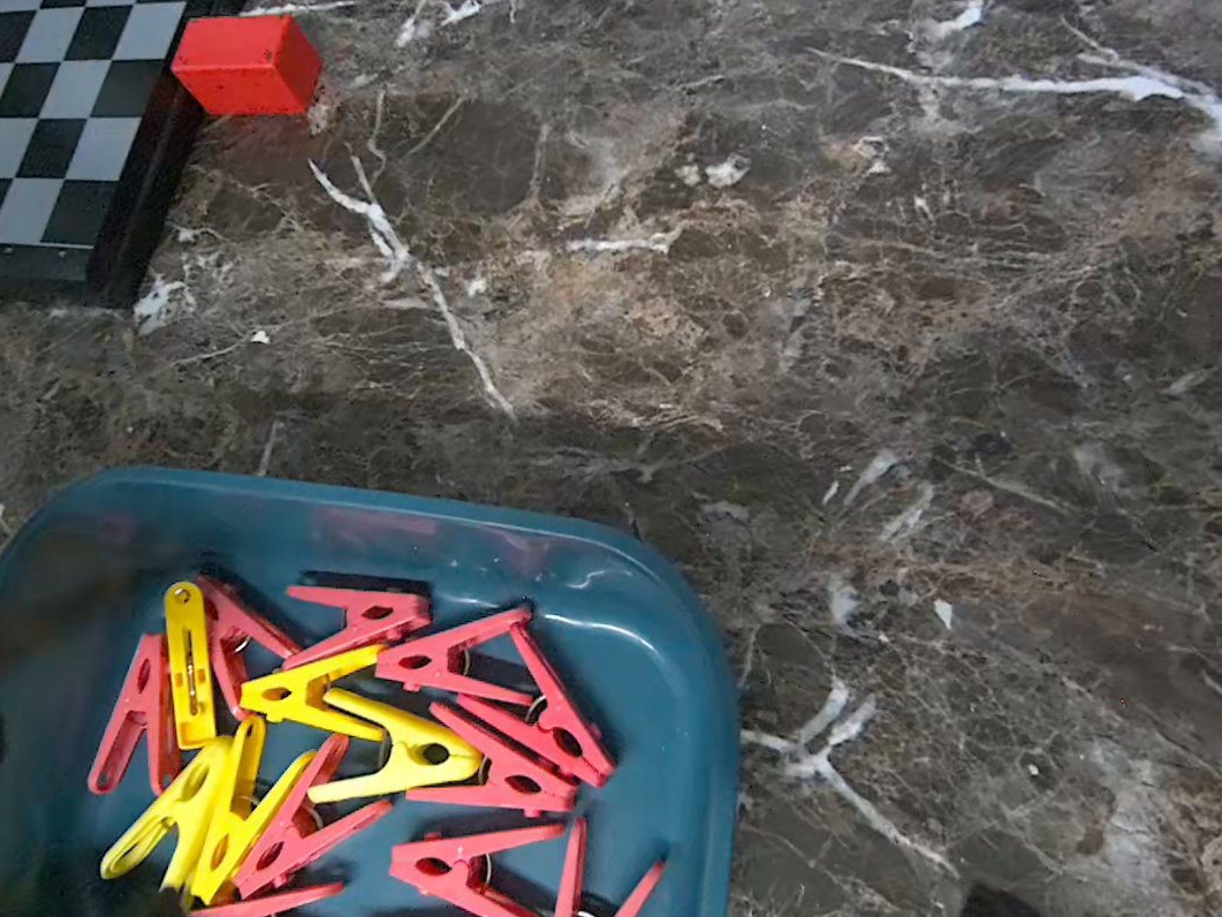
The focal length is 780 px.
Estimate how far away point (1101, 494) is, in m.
0.246
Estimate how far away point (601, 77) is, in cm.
34.1
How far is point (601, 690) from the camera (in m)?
0.263
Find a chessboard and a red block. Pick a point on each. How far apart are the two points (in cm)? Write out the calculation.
Chessboard: pixel (78, 45), depth ≈ 38.6 cm
Red block: pixel (247, 66), depth ≈ 35.4 cm
Offset across the image ≈ 10.0 cm
Depth offset = 38.6 - 35.4 = 3.2 cm
Total distance = √(offset across the image² + depth offset²) = √(10.0² + 3.2²) = 10.5 cm
